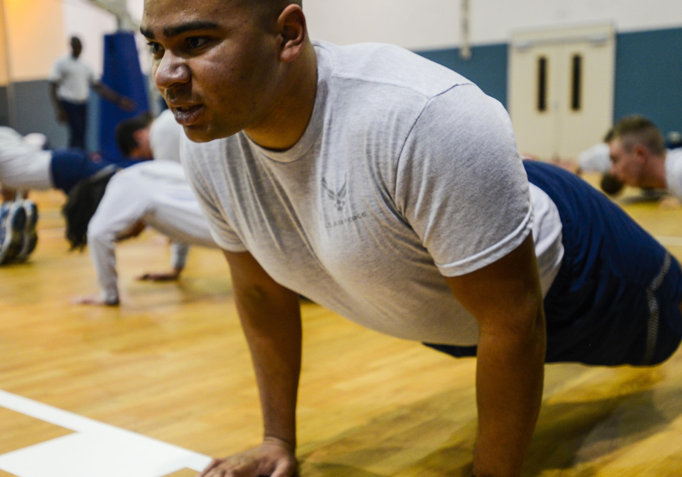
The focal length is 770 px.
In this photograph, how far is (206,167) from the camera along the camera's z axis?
1.36 metres

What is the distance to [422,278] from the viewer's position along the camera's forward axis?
126 cm

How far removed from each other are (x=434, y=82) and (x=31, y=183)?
500 cm

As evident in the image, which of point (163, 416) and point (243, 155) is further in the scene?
point (163, 416)

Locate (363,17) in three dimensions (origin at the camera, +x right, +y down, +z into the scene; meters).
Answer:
(0.31, -3.09, 10.86)

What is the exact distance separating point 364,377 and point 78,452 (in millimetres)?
814

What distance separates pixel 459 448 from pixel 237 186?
2.43 feet

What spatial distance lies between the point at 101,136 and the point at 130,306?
21.0ft

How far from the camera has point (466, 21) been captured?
10.1 meters

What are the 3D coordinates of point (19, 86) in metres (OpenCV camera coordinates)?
(-4.77, -2.25, 11.64)

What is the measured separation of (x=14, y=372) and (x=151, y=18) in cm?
154

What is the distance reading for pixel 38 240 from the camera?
4.74m

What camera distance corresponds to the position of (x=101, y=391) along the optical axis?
206cm

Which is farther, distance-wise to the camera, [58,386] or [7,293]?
[7,293]

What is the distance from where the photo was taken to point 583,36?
30.4ft

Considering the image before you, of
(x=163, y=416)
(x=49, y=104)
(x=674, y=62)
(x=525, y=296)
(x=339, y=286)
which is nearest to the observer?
(x=525, y=296)

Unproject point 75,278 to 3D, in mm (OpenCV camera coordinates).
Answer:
(-1331, 204, 3894)

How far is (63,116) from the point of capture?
893 cm

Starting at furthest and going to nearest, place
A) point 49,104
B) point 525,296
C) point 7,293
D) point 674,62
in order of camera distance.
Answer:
point 49,104
point 674,62
point 7,293
point 525,296

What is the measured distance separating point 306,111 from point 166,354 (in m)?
1.47

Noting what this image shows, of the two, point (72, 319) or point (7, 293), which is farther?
point (7, 293)

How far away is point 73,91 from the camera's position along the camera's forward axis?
893 centimetres

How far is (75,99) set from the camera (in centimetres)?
897
